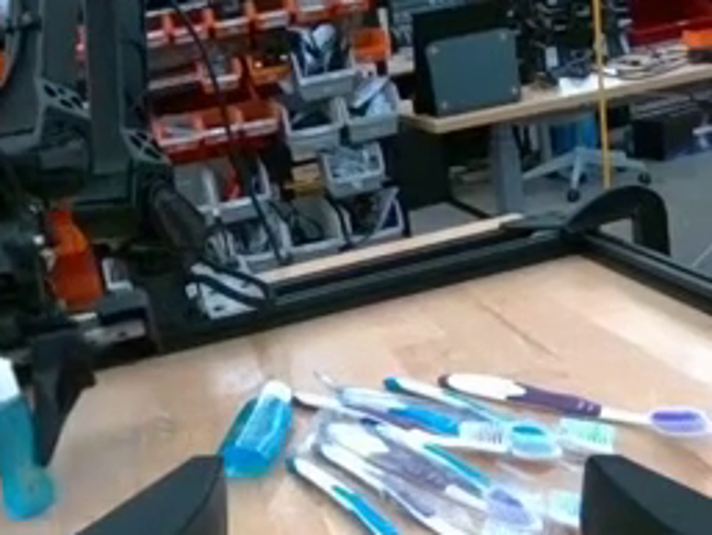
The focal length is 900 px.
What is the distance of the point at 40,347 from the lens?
53.3 cm

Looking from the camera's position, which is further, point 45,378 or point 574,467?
point 45,378

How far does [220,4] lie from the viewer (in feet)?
7.631

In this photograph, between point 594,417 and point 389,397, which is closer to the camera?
point 594,417

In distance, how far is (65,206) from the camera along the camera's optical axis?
65.5 cm

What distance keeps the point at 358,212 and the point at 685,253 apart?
4.926ft

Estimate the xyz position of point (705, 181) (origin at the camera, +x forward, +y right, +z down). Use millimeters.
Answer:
(4338, 1648, -398)

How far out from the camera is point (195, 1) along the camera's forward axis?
2333 mm

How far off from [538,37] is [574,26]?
240 mm

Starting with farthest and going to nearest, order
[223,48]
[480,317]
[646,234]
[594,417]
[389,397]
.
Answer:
[223,48] → [646,234] → [480,317] → [389,397] → [594,417]

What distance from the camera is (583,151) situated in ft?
15.696

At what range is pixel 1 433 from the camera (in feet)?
1.618

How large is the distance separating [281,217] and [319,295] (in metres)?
1.798

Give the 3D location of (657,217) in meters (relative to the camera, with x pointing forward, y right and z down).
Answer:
(0.823, 0.272, -0.043)

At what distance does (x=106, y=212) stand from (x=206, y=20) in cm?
176.1

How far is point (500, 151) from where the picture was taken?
273.0cm

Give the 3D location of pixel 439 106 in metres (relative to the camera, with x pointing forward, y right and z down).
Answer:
(2.401, 0.215, -0.417)

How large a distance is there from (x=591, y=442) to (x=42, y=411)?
0.314m

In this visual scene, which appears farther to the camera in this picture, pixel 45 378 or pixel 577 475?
pixel 45 378

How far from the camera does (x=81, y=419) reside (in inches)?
24.89

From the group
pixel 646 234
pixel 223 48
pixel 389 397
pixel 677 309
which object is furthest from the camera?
pixel 223 48

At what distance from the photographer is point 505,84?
242.6cm

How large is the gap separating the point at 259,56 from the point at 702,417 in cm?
203.2
